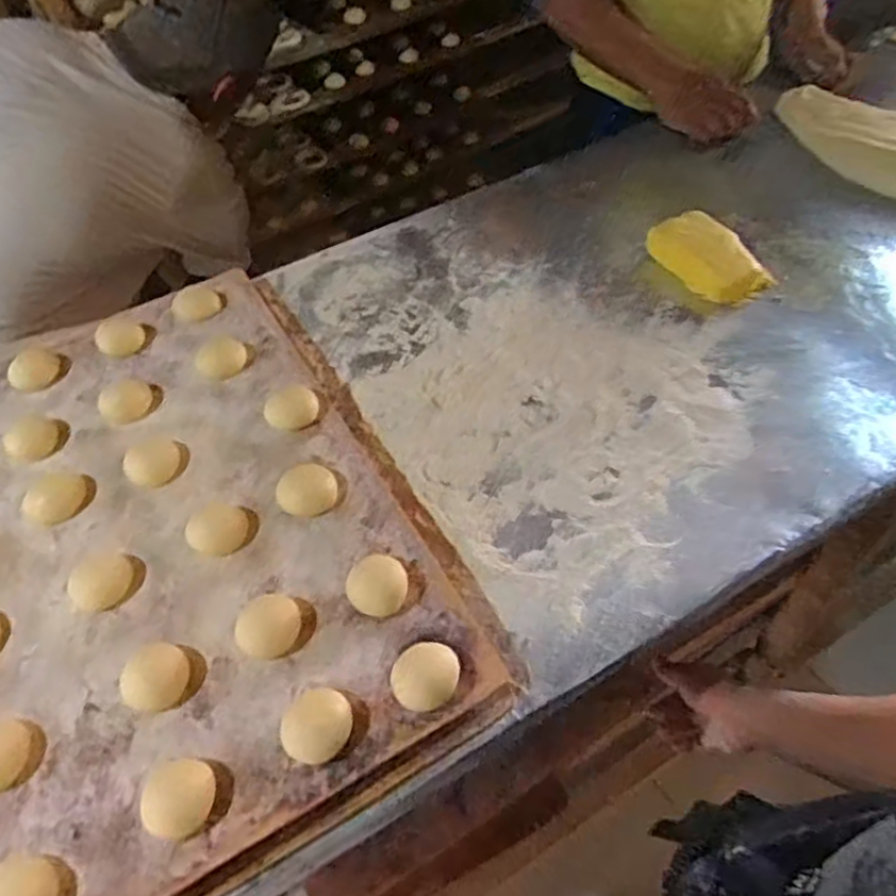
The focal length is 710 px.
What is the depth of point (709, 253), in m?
0.829
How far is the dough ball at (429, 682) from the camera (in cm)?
54.3
